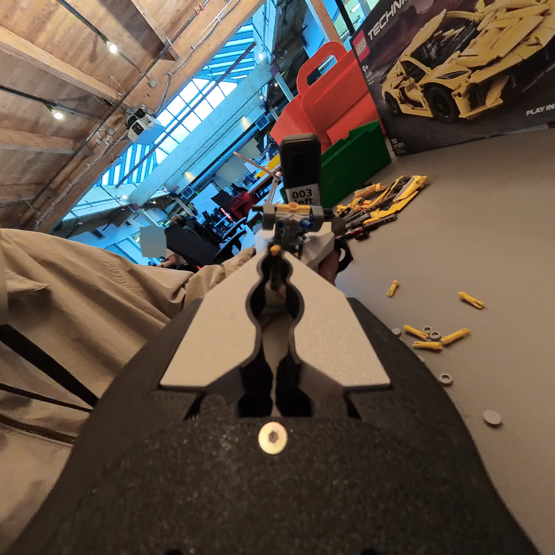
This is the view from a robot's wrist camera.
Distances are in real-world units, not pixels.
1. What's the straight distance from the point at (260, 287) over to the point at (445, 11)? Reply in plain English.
Looks like 481 mm.
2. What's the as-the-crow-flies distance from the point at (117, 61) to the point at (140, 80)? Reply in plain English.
324 mm or so.
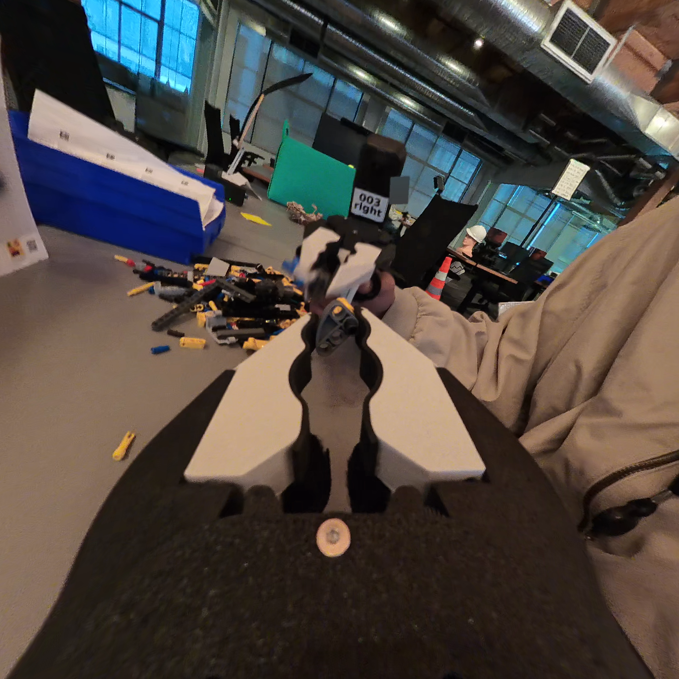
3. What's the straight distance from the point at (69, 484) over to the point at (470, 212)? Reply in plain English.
Looks like 1325 mm.
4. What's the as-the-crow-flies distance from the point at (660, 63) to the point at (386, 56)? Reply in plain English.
3310 mm or so.
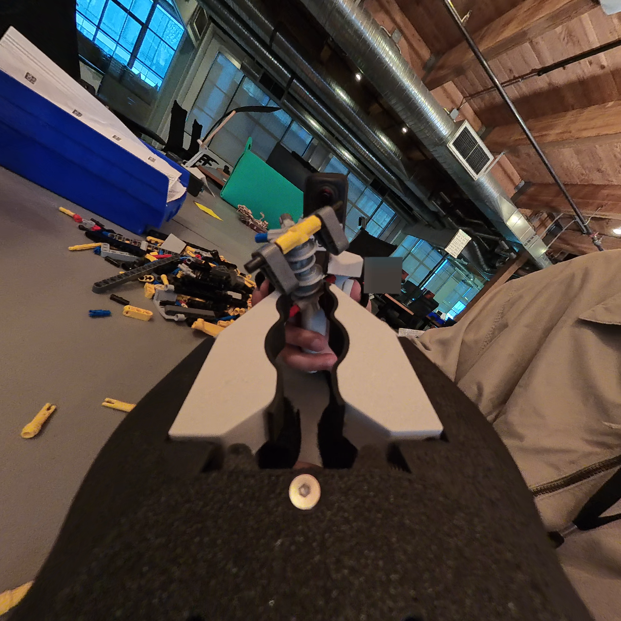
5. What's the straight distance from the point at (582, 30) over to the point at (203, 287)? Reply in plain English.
Looks like 3822 mm.
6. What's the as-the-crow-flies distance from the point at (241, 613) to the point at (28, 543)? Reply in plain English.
138 mm or so.
